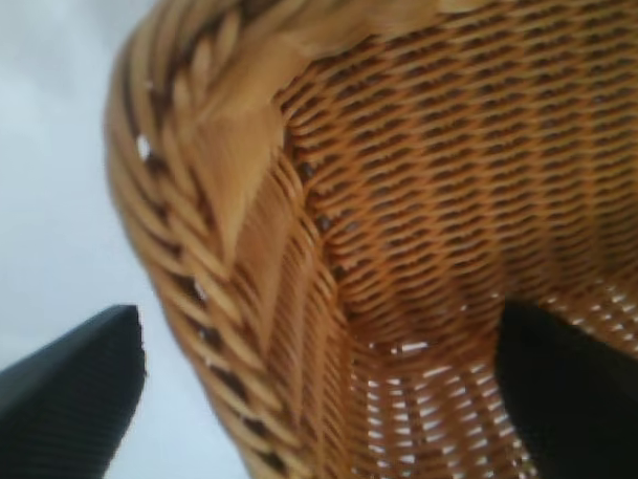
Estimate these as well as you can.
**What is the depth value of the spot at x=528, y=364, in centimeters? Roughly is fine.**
10 cm

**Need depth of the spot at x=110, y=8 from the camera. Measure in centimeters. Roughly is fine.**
16 cm

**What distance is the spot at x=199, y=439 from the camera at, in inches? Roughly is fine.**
10 in

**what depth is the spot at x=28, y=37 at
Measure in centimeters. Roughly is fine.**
16 cm

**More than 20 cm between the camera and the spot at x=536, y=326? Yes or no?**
No

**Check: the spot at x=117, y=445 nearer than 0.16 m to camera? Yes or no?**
Yes

